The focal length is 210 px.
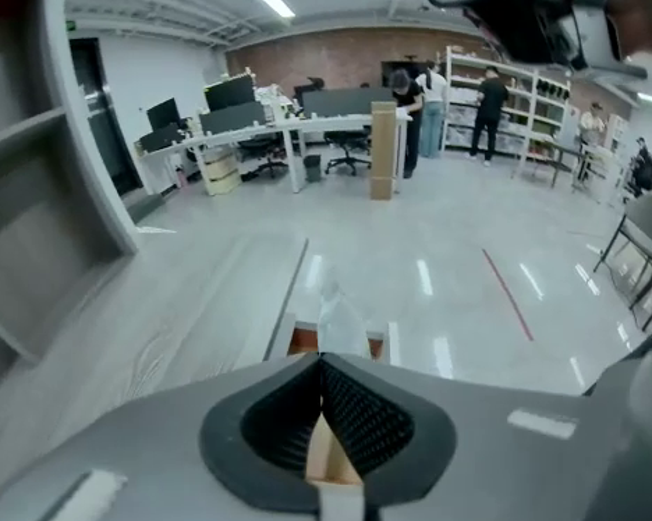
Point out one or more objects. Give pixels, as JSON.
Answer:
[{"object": "drawer", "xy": [297, 341]}]

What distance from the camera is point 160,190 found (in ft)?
9.247

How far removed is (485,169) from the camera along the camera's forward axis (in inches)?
106.06

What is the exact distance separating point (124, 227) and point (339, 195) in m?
2.061

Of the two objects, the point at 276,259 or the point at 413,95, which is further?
the point at 413,95

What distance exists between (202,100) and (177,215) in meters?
3.036

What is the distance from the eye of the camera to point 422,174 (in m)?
2.545

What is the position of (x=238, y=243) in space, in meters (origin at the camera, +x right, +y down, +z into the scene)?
(-0.137, -0.027, 0.314)

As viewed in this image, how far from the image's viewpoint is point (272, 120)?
1910mm

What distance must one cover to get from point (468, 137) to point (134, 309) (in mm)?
5169

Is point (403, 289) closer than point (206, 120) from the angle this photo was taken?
Yes

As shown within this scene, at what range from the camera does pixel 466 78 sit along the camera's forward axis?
2782 mm

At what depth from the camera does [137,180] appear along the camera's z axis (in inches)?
94.22

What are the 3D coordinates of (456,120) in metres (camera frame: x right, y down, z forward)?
(2.614, -2.739, 3.301)

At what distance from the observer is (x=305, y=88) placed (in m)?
3.623

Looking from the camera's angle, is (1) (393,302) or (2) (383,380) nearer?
(2) (383,380)

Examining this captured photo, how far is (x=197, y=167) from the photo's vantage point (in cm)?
354.1

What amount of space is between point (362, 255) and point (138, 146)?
11.445ft
